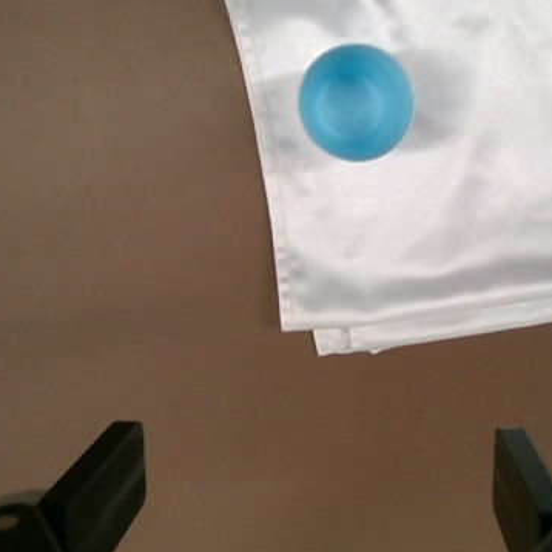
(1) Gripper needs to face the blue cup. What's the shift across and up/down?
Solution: right: 0.7 cm, then up: 12.1 cm
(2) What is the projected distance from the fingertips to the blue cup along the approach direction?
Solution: 22.5 cm
